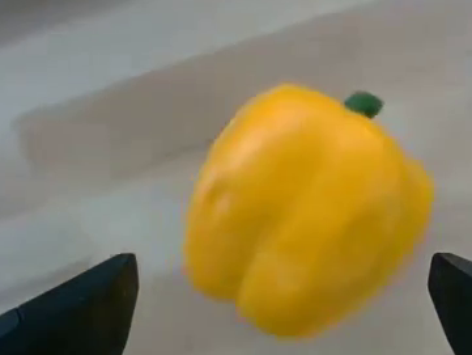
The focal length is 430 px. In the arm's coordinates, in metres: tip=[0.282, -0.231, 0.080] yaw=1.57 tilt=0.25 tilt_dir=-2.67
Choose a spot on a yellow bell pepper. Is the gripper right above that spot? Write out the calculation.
Yellow bell pepper: pixel (303, 207)
Spot straight below the gripper: (295, 271)
Offset right in the picture ≈ 0.003 m
Offset up in the picture ≈ 0.018 m
Picture right, in the arm's axes = (cos(yaw), sin(yaw)) = (cos(1.57), sin(1.57)) = (0.001, 1.000)
Picture up, in the arm's axes = (-sin(yaw), cos(yaw)) = (-1.000, 0.001)
Move = offset right × picture right + offset up × picture up = 0.003 × (0.001, 1.000) + 0.018 × (-1.000, 0.001) = (-0.018, 0.003) m
Target = tip + move = (0.282, -0.231) + (-0.018, 0.003) = (0.264, -0.228) m
Length of the move = √((-0.018)² + 0.003²) = 0.018 m
Lined up (within 0.02 m)? 0.018 < 0.02, so yes
